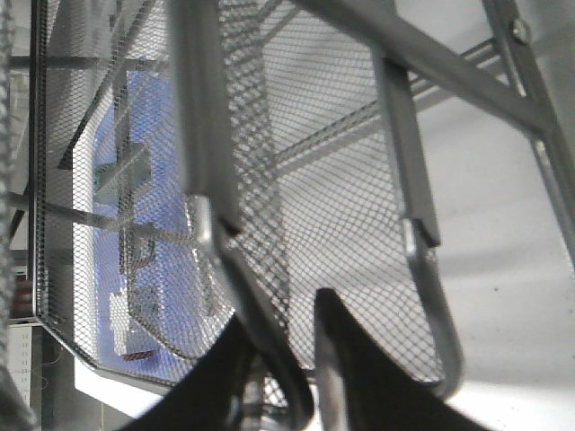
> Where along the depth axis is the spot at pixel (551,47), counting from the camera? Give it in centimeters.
15.9cm.
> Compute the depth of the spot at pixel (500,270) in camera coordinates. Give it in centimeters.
17.1cm.
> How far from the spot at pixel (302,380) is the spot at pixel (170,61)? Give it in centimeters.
6.8cm.
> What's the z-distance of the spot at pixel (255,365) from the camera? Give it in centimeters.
8.3cm.
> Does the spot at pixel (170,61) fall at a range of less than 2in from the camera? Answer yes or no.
No.
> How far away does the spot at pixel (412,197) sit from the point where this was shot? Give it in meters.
0.115m.
